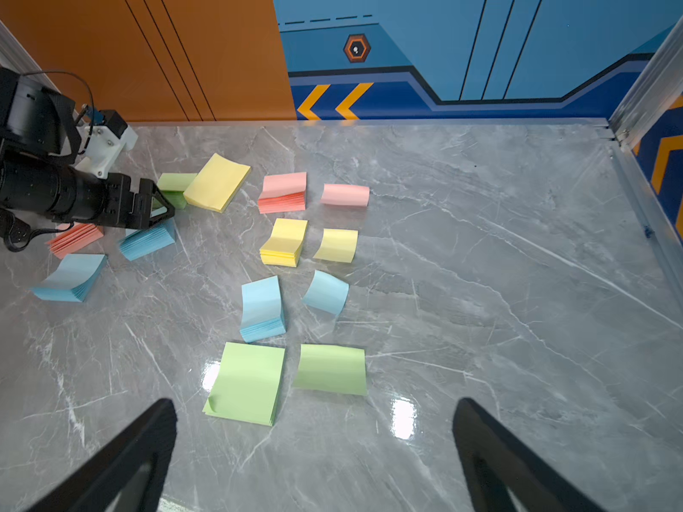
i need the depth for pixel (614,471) Depth: 28.3cm.
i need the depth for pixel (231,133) Depth: 58.4cm.
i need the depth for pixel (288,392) Depth: 32.6cm.
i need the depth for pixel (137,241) Depth: 42.4cm.
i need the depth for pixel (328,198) Depth: 46.4cm.
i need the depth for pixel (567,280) Depth: 37.7cm.
